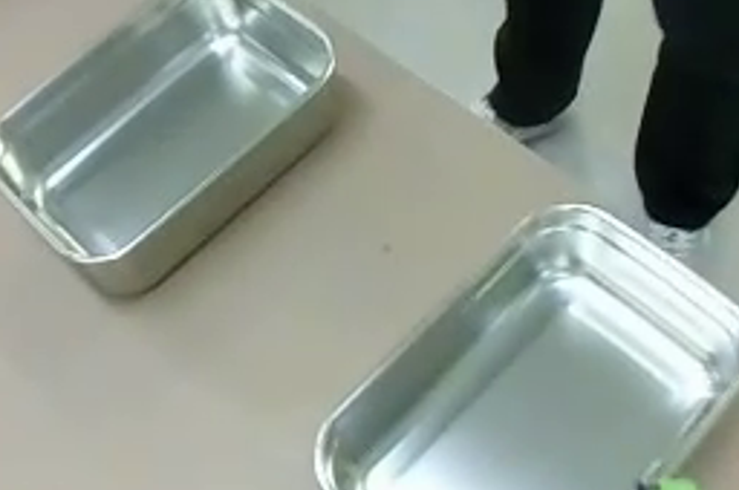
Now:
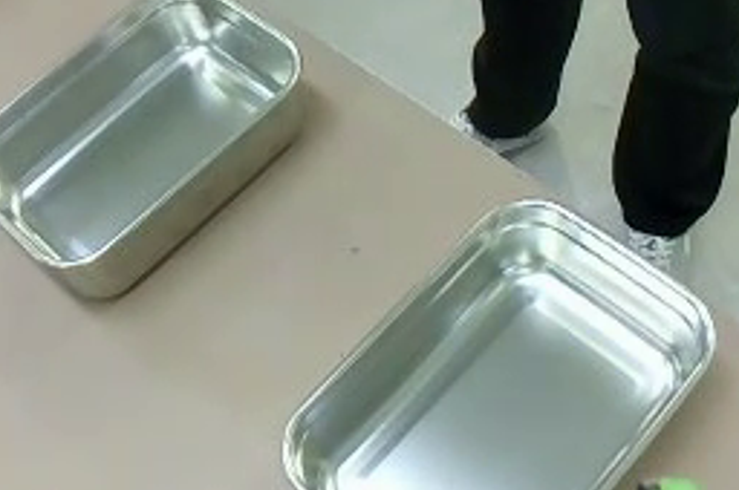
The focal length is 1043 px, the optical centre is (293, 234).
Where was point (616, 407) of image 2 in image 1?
[651, 416]
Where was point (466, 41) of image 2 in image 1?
[488, 27]
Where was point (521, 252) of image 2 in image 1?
[558, 255]
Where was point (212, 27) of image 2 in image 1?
[242, 15]
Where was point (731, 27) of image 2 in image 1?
out of view
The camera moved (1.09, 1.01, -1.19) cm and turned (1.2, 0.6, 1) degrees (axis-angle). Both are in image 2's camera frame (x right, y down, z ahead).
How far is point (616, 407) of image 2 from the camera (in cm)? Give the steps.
Same point in image 1: (651, 416)
Lens distortion: too large to triangulate
Estimated depth ~ 48.8 cm
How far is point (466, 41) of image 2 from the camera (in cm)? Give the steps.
Same point in image 1: (488, 27)
Lens distortion: small
Corrected for the turn = (488, 27) rotated by (-1.2, -0.6, -1) degrees = (473, 47)
Disparity in x = 473 - 466 = 7 px, too small to triangulate
Estimated depth ~ 179.5 cm
